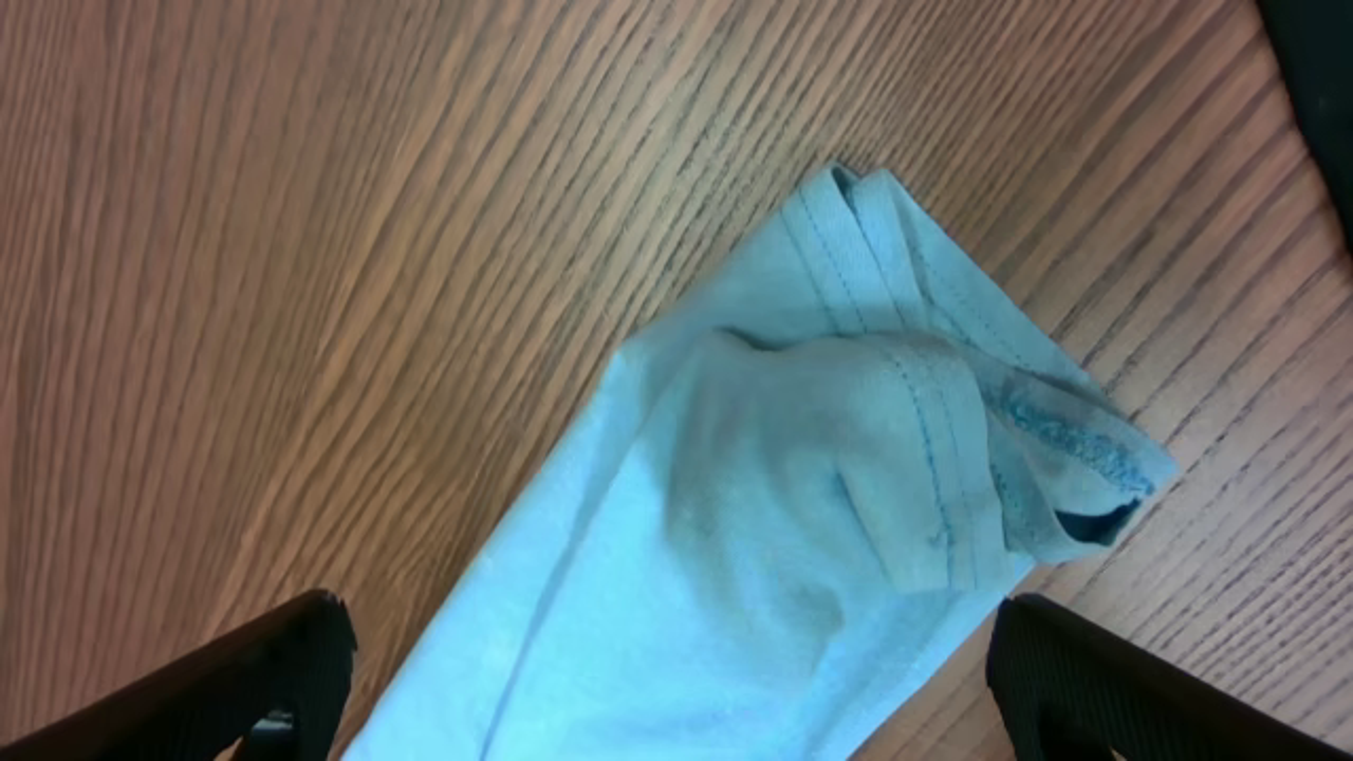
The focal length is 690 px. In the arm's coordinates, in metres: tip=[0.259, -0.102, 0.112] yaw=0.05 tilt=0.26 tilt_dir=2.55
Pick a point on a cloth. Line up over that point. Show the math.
Cloth: pixel (842, 447)
Going straight down, the gripper lands at: (738, 434)
Error right in the picture ≈ 0.025 m
Error up in the picture ≈ 0.001 m
Picture right, in the arm's axes = (cos(yaw), sin(yaw)) = (cos(0.05), sin(0.05)) = (0.999, 0.050)
Picture up, in the arm's axes = (-sin(yaw), cos(yaw)) = (-0.050, 0.999)
Move = error right × picture right + error up × picture up = 0.025 × (0.999, 0.050) + 0.001 × (-0.050, 0.999) = (0.025, 0.002) m
Goal = tip + move = (0.259, -0.102) + (0.025, 0.002) = (0.284, -0.100) m
Distance to move = √(0.025² + 0.002²) = 0.025 m
Lined up before moving (within 0.02 m)? 0.025 ≥ 0.02, so no
